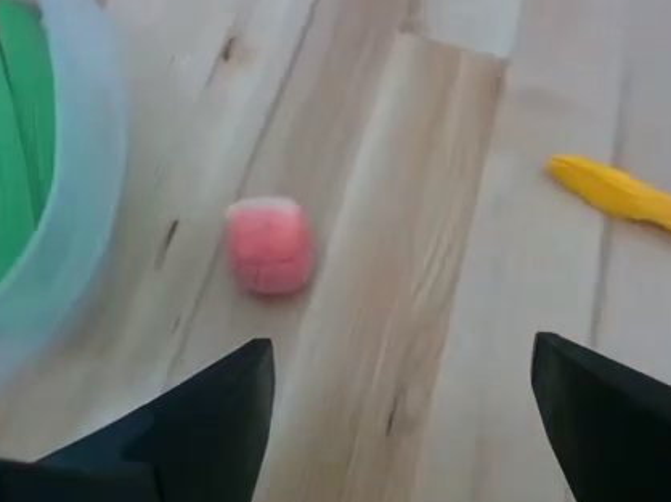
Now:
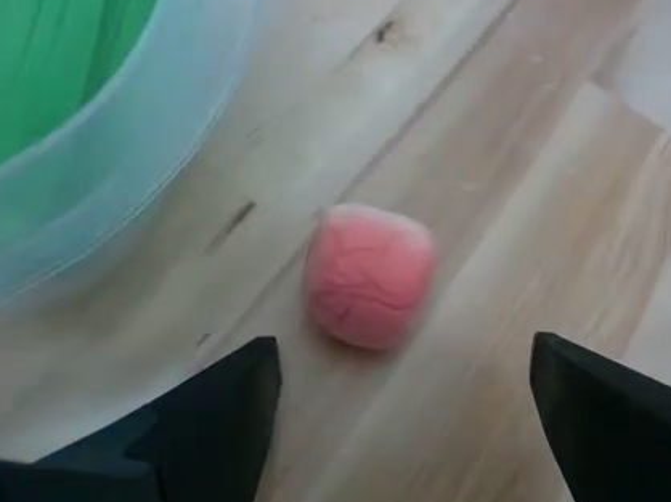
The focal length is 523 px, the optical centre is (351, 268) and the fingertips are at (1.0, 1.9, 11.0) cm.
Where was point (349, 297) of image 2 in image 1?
[255, 265]
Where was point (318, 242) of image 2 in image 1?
[227, 235]
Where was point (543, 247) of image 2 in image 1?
[393, 177]
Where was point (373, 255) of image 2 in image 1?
[262, 233]
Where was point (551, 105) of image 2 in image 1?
[373, 61]
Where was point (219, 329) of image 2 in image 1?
[184, 314]
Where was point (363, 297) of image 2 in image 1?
[266, 262]
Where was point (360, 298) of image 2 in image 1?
[264, 263]
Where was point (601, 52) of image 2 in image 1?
[404, 3]
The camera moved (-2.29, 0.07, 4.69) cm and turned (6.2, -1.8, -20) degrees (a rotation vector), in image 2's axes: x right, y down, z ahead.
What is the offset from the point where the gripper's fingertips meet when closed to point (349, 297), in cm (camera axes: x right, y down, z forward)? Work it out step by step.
Match in image 1: (255, 265)
Lens distortion: small
With the camera's turn undone = (255, 265) rotated by (-6.2, 1.8, 20) degrees = (268, 291)
Disparity in x = 268 − 349 = -81 px
Pixels from centre = 268 − 351 = -83 px
Depth = (focal length × move right − pixels from centre × move ahead) / disparity = (523 × (-2.29) − (-83) × 4.69) / (-81) = (-1197.67 − (-389.27)) / (-81) = -808.4 / (-81) = 10.0 cm
Right of the camera = (x − centre x) × depth / focal length = (349 − 351) × 10.0 / 523 = 0.0 cm
Down from the camera = (y − centre y) × depth / focal length = (297 − 268) × 10.0 / 523 = 0.6 cm
From the fingertips = (right, down, depth) − fingertips = (0.0, 0.6, 10.0) − (1.0, 1.9, 11.0) = (-1.0, -1.3, -1.0) cm
Between the fingers? maybe
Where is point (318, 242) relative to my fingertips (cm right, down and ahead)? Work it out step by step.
Match in image 1: (227, 235)
Lens distortion: small
With the camera's turn undone = (227, 235) rotated by (-6.2, 1.8, 20) degrees = (253, 253)
Disparity in x = 253 − 318 = -65 px
Pixels from centre = 253 − 351 = -98 px
Depth = (focal length × move right − pixels from centre × move ahead) / disparity = (523 × (-2.29) − (-98) × 4.69) / (-65) = (-1197.67 − (-459.62)) / (-65) = -738.05 / (-65) = 11.4 cm
Right of the camera = (x − centre x) × depth / focal length = (318 − 351) × 11.4 / 523 = -0.7 cm
Down from the camera = (y − centre y) × depth / focal length = (242 − 268) × 11.4 / 523 = -0.6 cm
From the fingertips = (right, down, depth) − fingertips = (-0.7, -0.6, 11.4) − (1.0, 1.9, 11.0) = (-1.7, -2.5, 0.4) cm
Between the fingers? no
